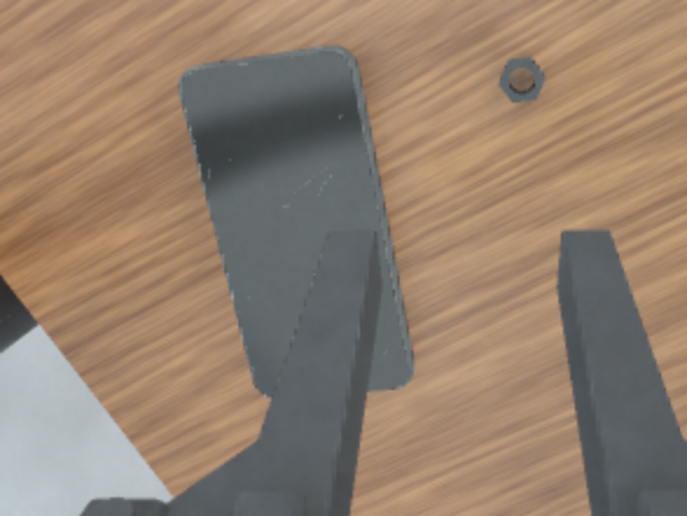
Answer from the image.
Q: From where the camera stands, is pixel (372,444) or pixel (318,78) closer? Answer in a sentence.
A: Pixel (318,78) is closest.
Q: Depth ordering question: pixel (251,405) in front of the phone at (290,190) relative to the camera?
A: No.
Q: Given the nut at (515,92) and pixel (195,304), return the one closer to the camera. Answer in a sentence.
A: The nut at (515,92) is nearer the lens.
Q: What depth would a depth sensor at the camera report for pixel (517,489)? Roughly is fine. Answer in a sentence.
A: It's 340 mm away.
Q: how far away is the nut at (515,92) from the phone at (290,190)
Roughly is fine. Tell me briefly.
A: Close to 101 mm.
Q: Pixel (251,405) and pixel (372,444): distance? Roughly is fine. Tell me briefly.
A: Close to 60 mm.
